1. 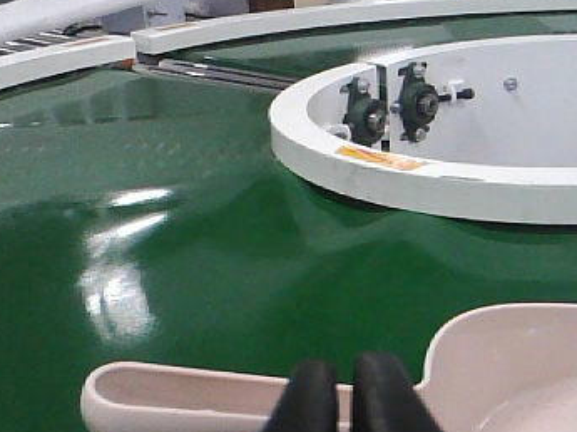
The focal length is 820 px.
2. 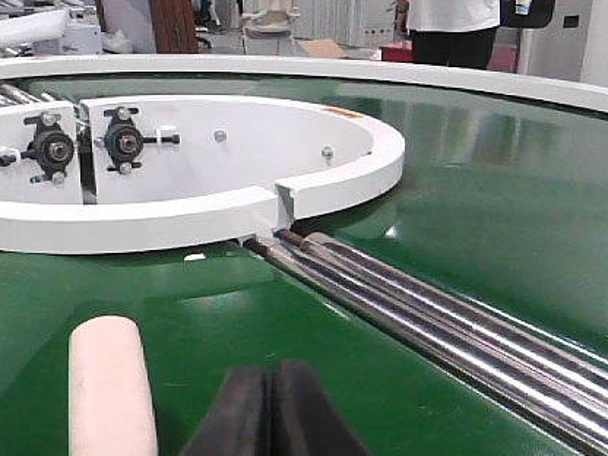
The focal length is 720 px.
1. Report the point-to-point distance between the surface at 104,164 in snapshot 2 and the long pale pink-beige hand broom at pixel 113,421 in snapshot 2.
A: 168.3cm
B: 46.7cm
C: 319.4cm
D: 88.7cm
D
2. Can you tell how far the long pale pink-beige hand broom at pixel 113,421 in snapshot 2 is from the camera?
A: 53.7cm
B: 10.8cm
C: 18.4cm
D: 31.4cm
D
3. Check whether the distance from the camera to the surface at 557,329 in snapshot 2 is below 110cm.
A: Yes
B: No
A
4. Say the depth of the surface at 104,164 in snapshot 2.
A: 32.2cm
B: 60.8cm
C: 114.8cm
C
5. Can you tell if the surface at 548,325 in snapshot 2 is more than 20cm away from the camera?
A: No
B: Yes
B
